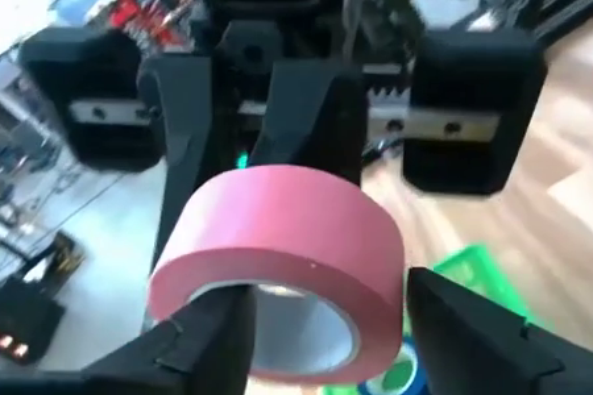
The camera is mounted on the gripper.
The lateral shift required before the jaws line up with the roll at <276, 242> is 1.5 centimetres to the left.
